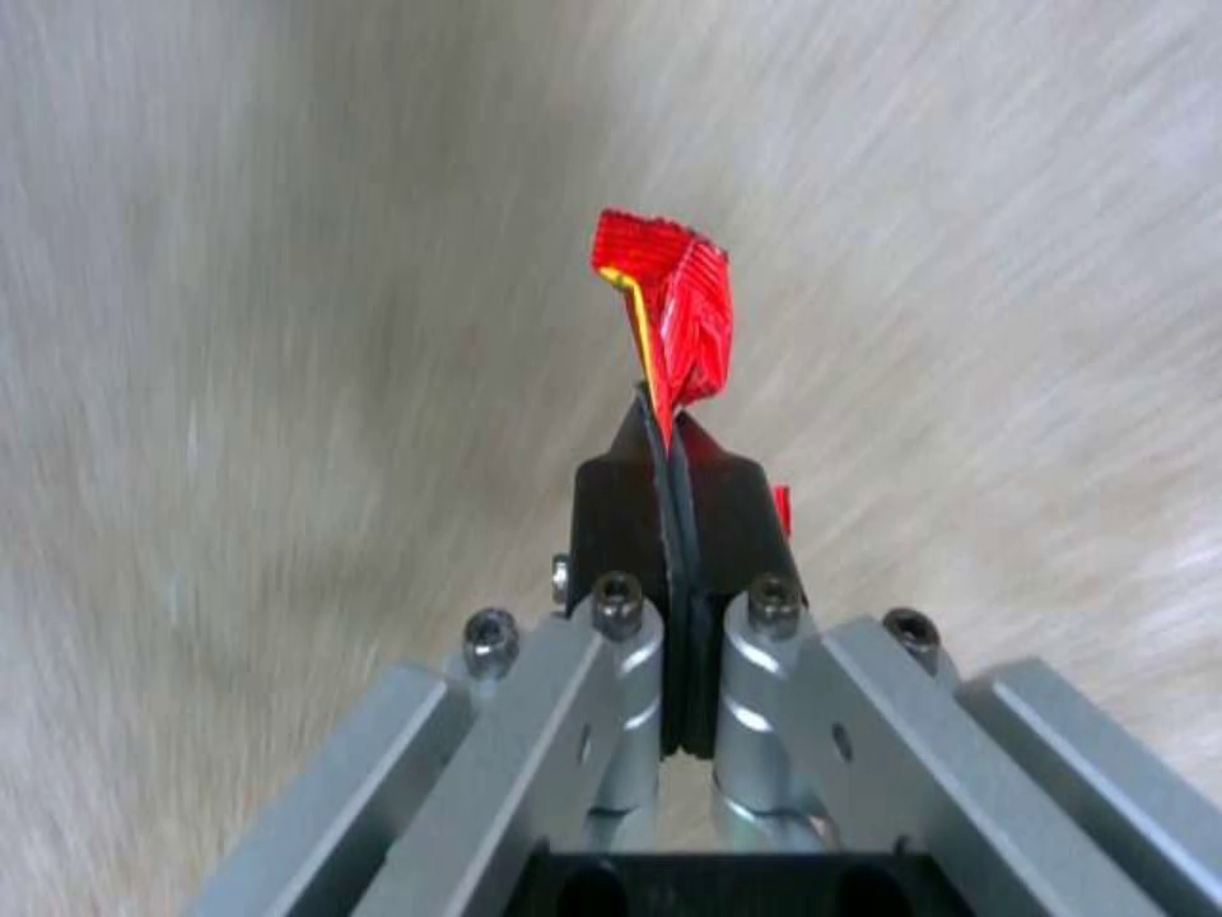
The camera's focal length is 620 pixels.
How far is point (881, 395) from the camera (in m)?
0.242
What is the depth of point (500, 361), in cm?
24.0
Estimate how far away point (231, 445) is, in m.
0.227
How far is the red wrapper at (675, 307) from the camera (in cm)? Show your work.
Physical size ≈ 2.1 cm
Edges: (633, 325), (731, 285)
Size in the image = √((731 − 633)² + (325 − 285)²) = 106 px
Distance = focal length × physical size / size in the image = 620 × 2.1 / 106 = 12.3 cm
